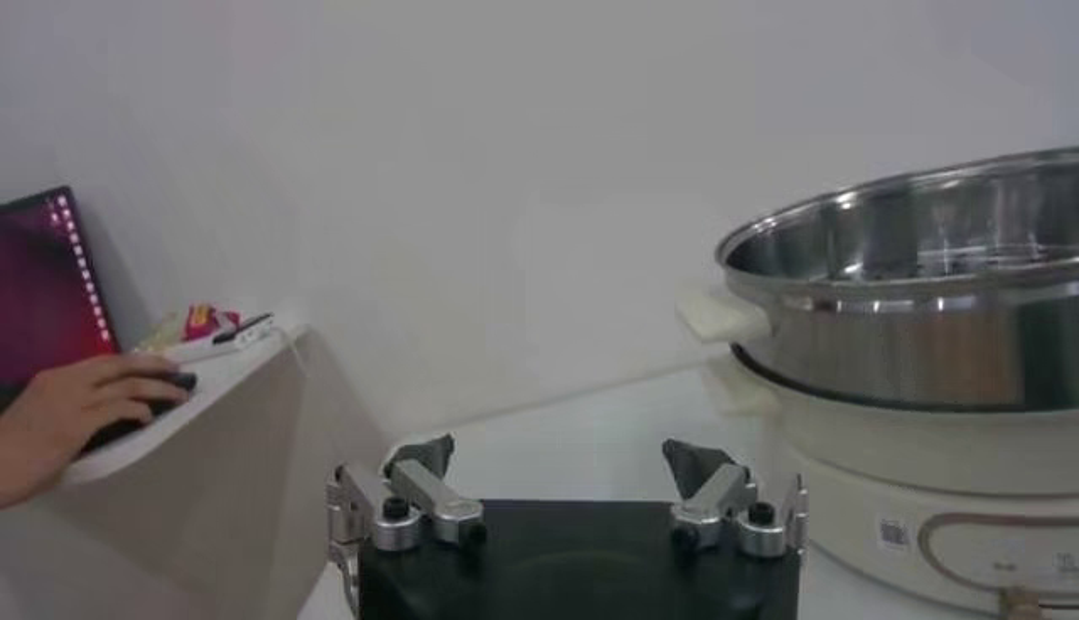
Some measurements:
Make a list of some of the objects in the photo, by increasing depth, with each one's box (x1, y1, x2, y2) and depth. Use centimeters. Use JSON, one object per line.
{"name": "stainless steel steamer pot", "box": [681, 148, 1079, 413], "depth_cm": 26.6}
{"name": "white electric cooker", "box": [710, 357, 1079, 618], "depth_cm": 31.7}
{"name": "white electric cooker", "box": [298, 367, 983, 620], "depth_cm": 63.2}
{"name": "red snack packet", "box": [184, 303, 239, 342], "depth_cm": 71.3}
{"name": "laptop", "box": [0, 187, 120, 386], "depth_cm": 73.7}

